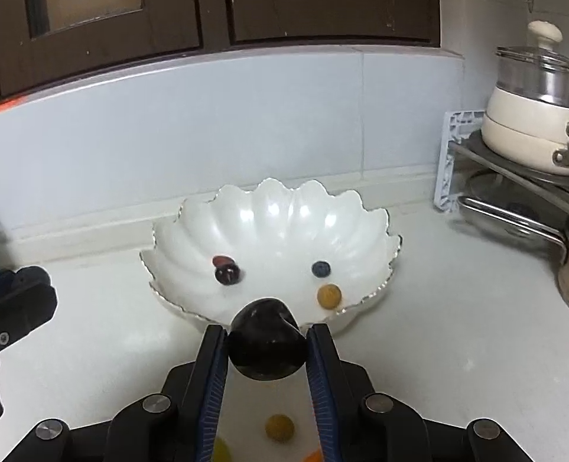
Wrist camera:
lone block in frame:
no
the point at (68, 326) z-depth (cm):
38
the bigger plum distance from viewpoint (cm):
11
